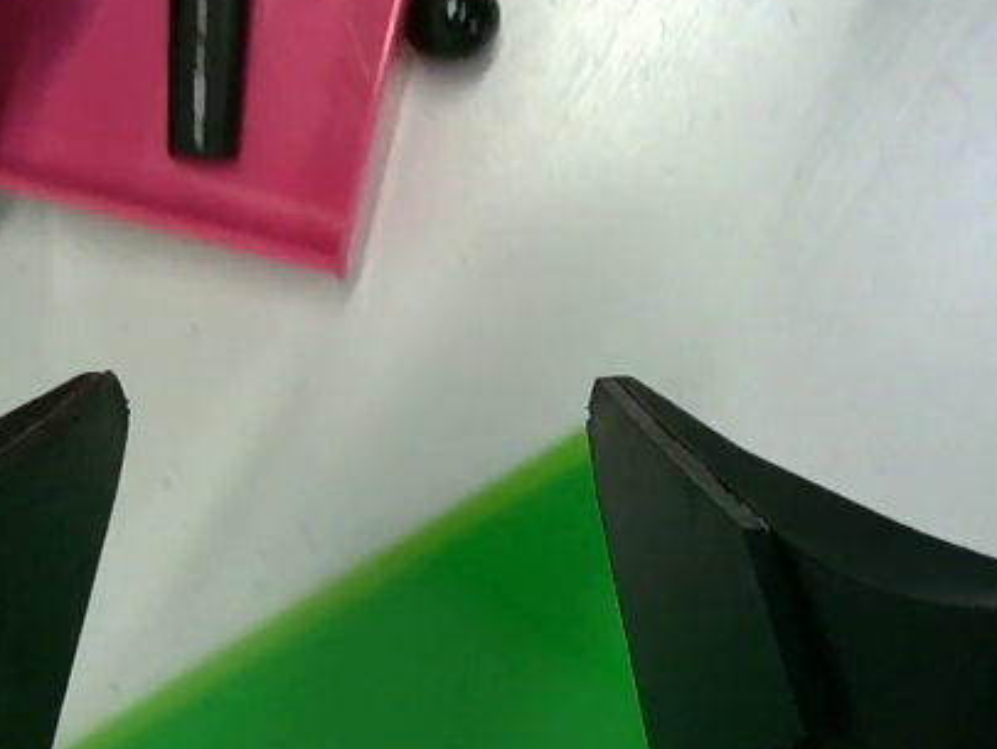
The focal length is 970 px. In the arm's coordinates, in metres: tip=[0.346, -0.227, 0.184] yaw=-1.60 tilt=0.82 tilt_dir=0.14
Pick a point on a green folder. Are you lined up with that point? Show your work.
Green folder: pixel (434, 723)
Spot straight below the gripper: (469, 297)
Error right in the picture ≈ -0.012 m
Error up in the picture ≈ -0.152 m
Picture right, in the arm's axes = (cos(yaw), sin(yaw)) = (cos(-1.60), sin(-1.60)) = (-0.029, -1.000)
Picture up, in the arm's axes = (-sin(yaw), cos(yaw)) = (1.000, -0.029)
Move = error right * picture right + error up * picture up = -0.012 * (-0.029, -1.000) + (-0.152) * (1.000, -0.029) = (-0.152, 0.016) m
New position = tip + move = (0.346, -0.227) + (-0.152, 0.016) = (0.194, -0.211) m
Length of the move = sqrt((-0.152)^2 + 0.016^2) = 0.153 m
Lined up (within 0.02 m)? 0.153 >= 0.02, so no
